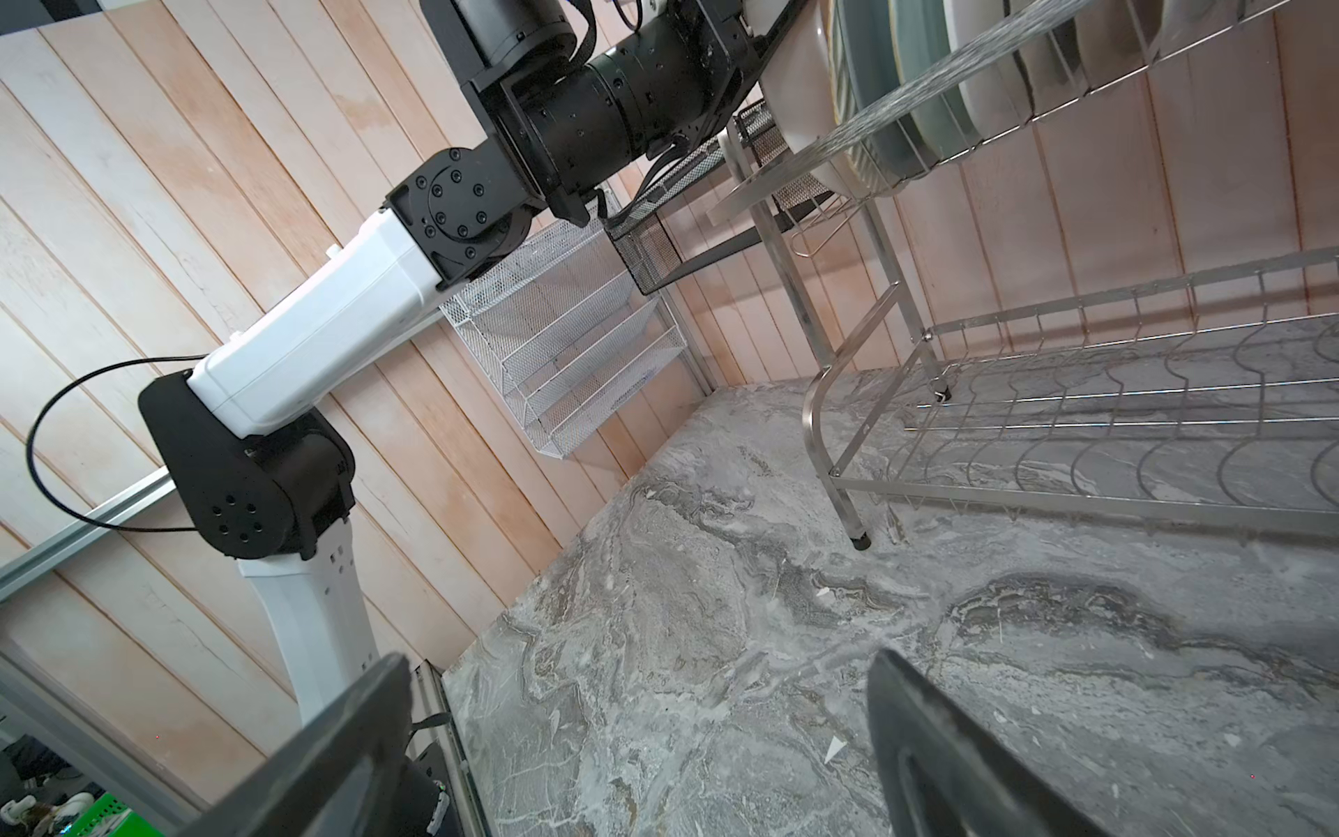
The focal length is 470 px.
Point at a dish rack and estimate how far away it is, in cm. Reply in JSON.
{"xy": [569, 341], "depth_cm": 82.6}
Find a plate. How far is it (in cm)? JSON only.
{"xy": [941, 117], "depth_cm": 26.6}
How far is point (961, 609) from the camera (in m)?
0.36
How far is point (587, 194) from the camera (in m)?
0.29
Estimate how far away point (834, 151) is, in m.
0.27
